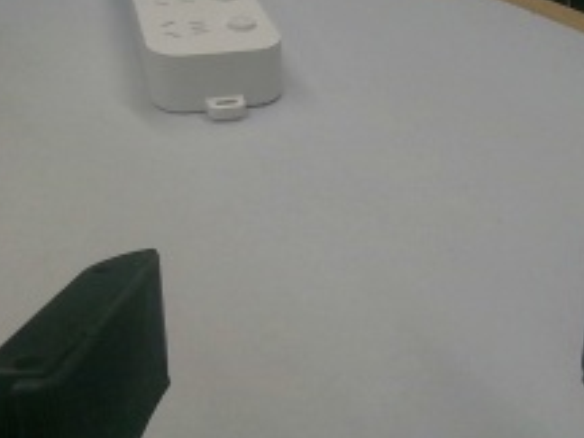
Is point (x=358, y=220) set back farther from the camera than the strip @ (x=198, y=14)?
nope

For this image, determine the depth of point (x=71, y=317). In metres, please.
0.074

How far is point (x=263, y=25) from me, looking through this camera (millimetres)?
312

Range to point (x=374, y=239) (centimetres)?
23.4

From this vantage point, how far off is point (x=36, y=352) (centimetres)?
6.6

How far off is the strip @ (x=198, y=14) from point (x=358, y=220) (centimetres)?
15.2

